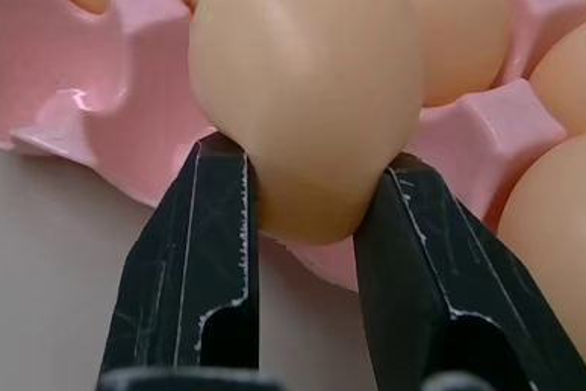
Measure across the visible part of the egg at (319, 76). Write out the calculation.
True size ≈ 3.4 cm
Edges: (218, 127), (416, 29)
Apparent size = √((416 − 218)² + (127 − 29)²) = 221 px
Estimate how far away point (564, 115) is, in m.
0.137
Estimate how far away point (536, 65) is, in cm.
15.8
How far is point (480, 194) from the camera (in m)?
0.135
